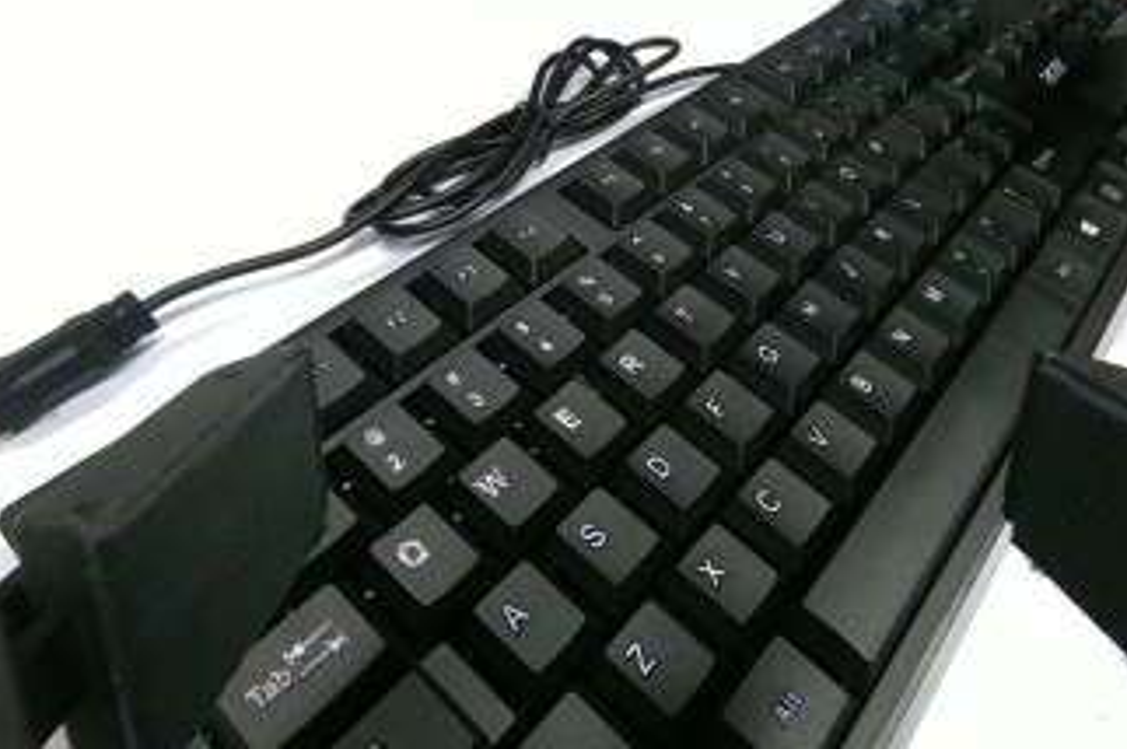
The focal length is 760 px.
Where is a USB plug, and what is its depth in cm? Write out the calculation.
Pixel: (29, 379)
Endpoints: (14, 356), (45, 407)
Size in the image = sqrt((45 - 14)^2 + (407 - 356)^2) = 60 px
True size ≈ 1.2 cm
Distance from the camera = focal length * true size / size in the image = 760 * 1.2 / 60 = 15.2 cm
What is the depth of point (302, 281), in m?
0.185
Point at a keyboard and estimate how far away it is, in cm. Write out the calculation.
Pixel: (666, 393)
Endpoints: (431, 250), (988, 538)
Size in the image = sqrt((988 - 431)^2 + (538 - 250)^2) = 627 px
True size ≈ 12.9 cm
Distance from the camera = focal length * true size / size in the image = 760 * 12.9 / 627 = 15.6 cm
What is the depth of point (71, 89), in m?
0.221
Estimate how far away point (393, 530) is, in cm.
12.6
